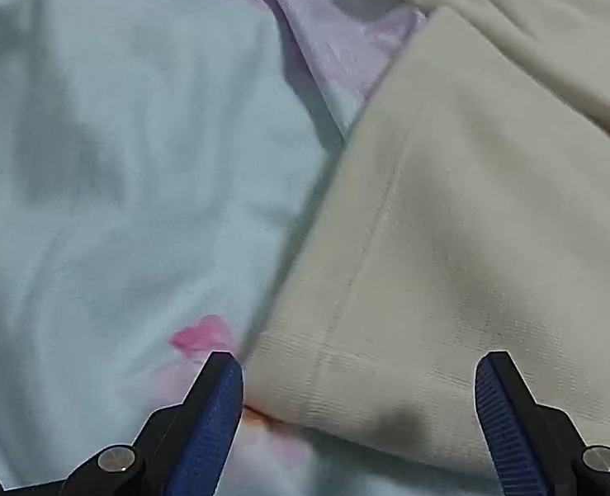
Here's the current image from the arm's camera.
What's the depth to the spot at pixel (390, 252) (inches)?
7 in or so.
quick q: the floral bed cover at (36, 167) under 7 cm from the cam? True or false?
false
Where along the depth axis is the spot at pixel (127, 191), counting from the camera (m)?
Roughly 0.16 m.
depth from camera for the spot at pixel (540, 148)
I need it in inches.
Looks like 8 in.
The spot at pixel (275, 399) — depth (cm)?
I'd estimate 15 cm.
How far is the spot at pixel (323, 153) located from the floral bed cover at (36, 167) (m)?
Around 0.11 m.
